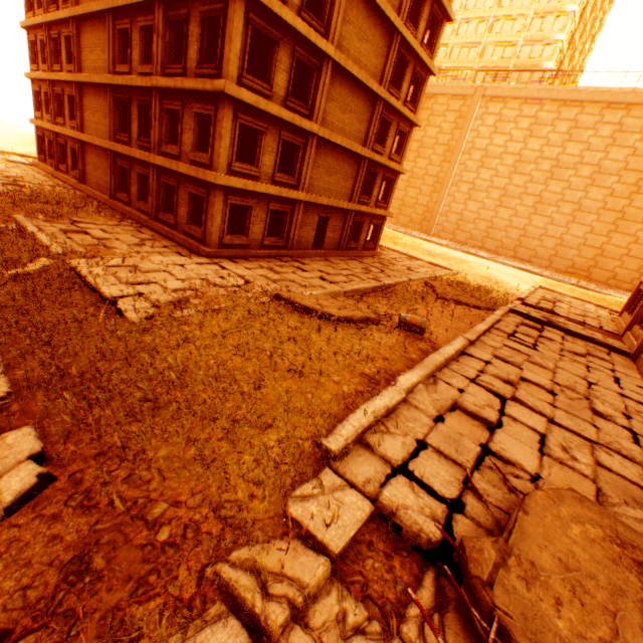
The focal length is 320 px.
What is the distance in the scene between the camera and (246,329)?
7461mm

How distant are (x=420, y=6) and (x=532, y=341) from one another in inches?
773

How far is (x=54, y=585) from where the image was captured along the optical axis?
3191mm

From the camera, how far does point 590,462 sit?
5.90 meters

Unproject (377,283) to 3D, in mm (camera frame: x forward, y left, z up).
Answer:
(16312, -2829, 1912)

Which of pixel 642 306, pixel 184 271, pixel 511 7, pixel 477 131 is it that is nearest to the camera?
pixel 184 271

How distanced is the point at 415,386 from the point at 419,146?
48712mm

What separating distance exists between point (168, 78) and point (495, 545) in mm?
18155

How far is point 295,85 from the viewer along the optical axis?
16.0m

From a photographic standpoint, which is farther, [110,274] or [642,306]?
[642,306]

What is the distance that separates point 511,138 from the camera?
39188 millimetres

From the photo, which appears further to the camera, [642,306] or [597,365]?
[642,306]

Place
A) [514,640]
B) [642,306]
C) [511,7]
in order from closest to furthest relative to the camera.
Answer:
1. [514,640]
2. [642,306]
3. [511,7]

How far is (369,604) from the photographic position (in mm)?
3195

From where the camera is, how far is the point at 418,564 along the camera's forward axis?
3680 mm

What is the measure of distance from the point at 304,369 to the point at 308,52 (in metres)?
14.9

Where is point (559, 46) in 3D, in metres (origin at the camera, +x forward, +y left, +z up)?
(42.22, -31.20, 36.08)

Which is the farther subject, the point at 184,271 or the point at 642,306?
the point at 642,306

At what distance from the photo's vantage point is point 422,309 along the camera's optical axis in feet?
48.1

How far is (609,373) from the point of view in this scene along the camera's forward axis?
1105 cm

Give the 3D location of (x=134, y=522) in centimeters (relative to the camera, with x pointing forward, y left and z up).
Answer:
(368, 215, -231)

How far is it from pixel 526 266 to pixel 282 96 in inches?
1288

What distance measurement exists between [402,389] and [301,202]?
43.5 feet
